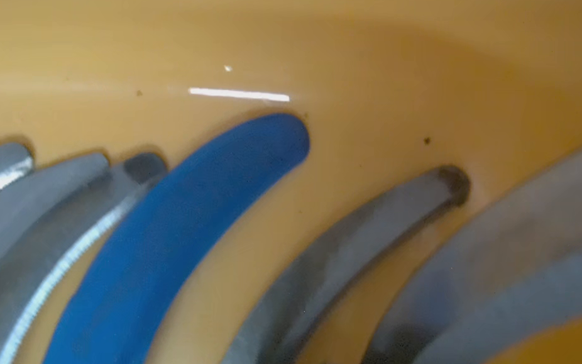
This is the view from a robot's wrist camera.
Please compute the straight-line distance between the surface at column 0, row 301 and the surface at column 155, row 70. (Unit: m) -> 0.066 m.
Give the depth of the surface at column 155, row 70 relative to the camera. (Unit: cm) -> 8.8 cm.
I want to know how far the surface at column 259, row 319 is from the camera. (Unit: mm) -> 106 mm.
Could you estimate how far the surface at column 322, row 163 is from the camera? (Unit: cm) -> 9.9 cm.
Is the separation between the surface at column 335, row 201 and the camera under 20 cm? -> Yep.
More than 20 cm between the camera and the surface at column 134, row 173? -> Nope.
